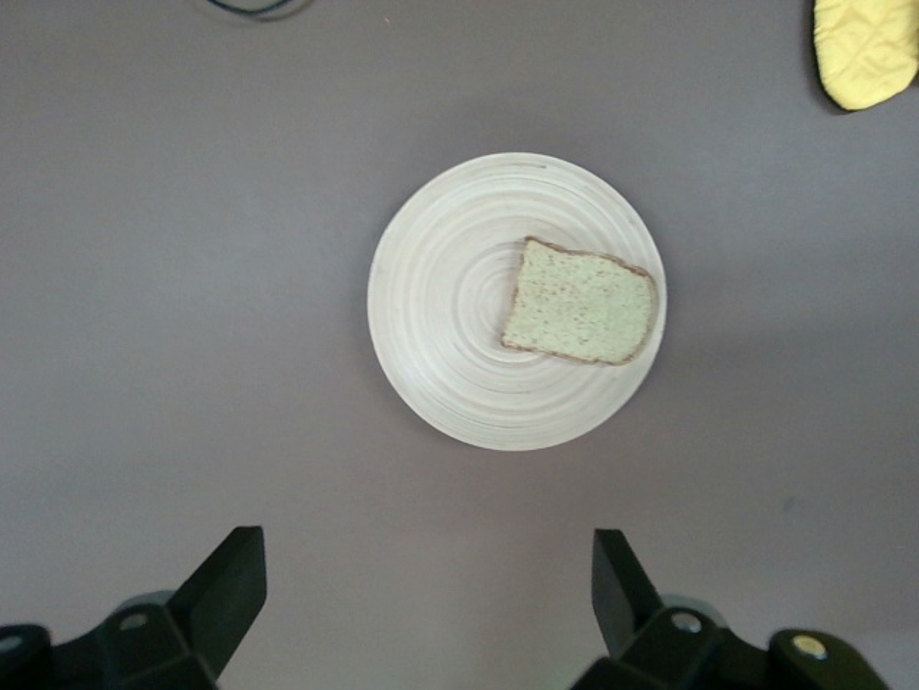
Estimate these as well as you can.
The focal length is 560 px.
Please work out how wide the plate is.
around 30.2cm

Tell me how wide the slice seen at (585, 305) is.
around 14.2cm

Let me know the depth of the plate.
around 58.4cm

